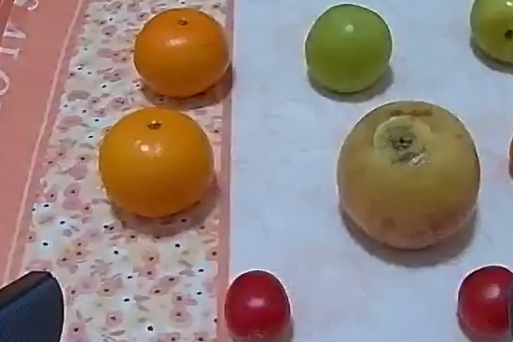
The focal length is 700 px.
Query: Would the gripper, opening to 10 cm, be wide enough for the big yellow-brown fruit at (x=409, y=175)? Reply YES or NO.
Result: YES
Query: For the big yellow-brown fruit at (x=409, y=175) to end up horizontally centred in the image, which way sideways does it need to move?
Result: left
